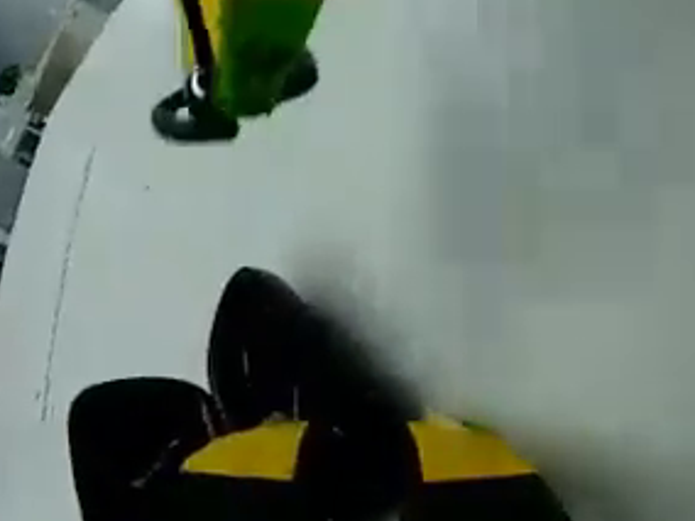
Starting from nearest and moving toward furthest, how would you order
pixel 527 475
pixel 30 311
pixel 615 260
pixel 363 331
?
pixel 527 475 < pixel 615 260 < pixel 363 331 < pixel 30 311

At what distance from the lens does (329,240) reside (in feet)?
0.618

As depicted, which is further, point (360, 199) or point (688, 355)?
point (360, 199)

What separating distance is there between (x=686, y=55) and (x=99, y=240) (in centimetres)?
42.5

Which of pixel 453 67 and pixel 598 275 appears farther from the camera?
pixel 453 67

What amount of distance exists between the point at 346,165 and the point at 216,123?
0.266 feet

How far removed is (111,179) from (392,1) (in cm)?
33.1

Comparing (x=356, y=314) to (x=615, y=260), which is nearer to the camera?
(x=615, y=260)

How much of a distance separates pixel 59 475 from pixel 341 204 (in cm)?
34.3

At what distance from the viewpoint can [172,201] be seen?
0.997ft

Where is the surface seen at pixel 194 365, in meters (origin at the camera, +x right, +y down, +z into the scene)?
(-0.071, 0.051, 0.233)

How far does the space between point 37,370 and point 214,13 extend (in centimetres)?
51.0

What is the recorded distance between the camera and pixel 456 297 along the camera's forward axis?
0.142 m

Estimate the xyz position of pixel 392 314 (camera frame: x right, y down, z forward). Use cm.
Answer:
(1.4, 1.7, 15.7)

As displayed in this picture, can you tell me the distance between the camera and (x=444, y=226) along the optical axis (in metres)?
0.152

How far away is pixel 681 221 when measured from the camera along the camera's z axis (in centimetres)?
10.0

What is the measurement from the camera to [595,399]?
10.6cm

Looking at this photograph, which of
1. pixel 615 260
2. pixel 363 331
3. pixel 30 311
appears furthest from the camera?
pixel 30 311

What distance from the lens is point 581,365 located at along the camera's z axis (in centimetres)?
11.1

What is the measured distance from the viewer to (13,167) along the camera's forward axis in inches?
92.95

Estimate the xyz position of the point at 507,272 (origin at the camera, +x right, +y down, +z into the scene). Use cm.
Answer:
(4.2, 0.4, 13.2)

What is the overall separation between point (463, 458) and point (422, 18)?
0.527 feet

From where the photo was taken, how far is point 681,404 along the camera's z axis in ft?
0.297
